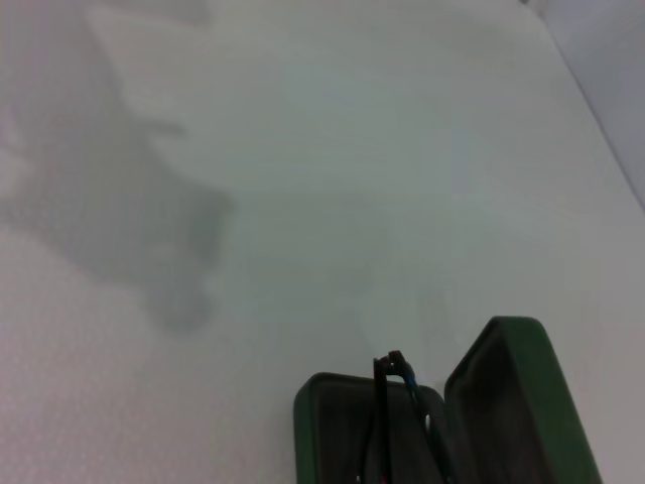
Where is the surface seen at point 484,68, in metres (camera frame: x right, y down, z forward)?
(0.127, -0.144, 0.503)

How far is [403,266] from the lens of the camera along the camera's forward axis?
1.073 feet

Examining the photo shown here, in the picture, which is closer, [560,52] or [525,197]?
[525,197]

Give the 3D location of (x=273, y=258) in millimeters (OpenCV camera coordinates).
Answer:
(-26, 7, 288)

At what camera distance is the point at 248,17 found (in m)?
0.381

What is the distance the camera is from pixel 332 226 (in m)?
0.319

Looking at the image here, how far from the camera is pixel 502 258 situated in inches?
14.74

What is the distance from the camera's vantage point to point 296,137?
0.343 m

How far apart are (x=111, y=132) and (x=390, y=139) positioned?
6.87 inches

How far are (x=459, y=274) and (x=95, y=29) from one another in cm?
23.1

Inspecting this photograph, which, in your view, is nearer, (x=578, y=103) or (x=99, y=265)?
(x=99, y=265)

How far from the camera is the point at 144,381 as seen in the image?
222mm

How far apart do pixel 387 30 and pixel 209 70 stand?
0.176m

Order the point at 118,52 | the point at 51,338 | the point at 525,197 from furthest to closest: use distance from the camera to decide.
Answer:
the point at 525,197, the point at 118,52, the point at 51,338

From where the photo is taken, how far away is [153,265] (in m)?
0.255

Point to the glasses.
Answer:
[383, 425]

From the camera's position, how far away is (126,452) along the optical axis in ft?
0.678

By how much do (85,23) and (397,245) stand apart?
0.644 feet
